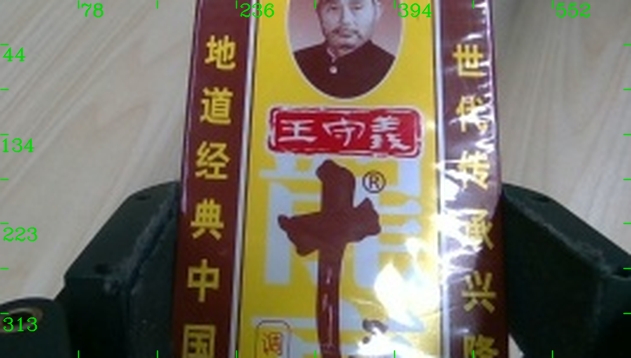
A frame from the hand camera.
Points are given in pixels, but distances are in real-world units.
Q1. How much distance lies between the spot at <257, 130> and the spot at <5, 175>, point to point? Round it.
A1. My estimate is 17 cm.

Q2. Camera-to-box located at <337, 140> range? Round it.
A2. It's 8 cm away.

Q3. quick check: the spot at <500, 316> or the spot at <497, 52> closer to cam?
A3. The spot at <500, 316> is the nearer one.

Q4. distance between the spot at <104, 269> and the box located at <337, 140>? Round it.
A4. Around 4 cm.

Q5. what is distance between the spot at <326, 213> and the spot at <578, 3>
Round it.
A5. Around 21 cm, point to point.

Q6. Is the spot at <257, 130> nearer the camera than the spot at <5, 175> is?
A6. Yes

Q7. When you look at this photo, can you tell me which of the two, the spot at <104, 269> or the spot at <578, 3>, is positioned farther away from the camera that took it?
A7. My answer is the spot at <578, 3>.

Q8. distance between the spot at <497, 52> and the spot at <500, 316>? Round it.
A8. Estimated: 17 cm.

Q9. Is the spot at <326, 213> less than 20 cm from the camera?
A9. Yes

